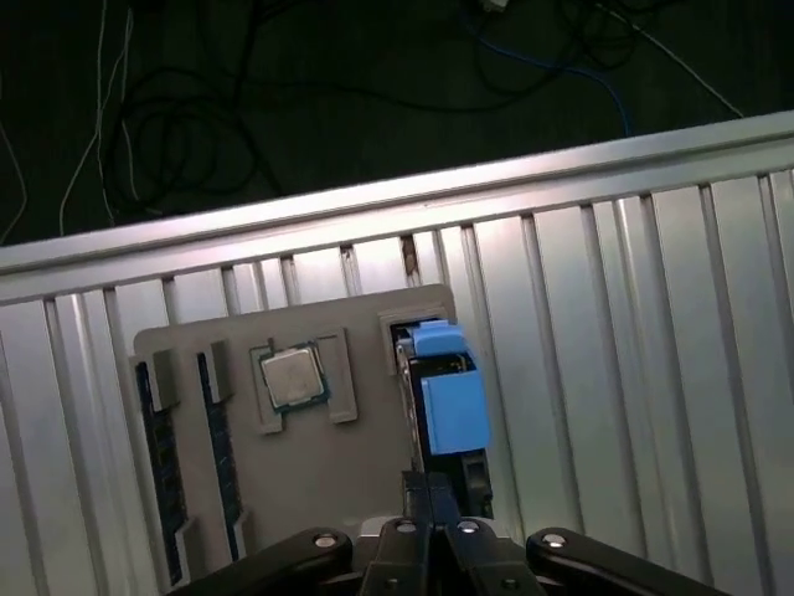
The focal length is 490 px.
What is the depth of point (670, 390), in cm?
32.3
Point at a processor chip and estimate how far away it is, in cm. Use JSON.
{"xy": [293, 373], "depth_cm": 30.1}
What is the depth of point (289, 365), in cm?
30.1
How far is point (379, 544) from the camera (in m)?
0.101
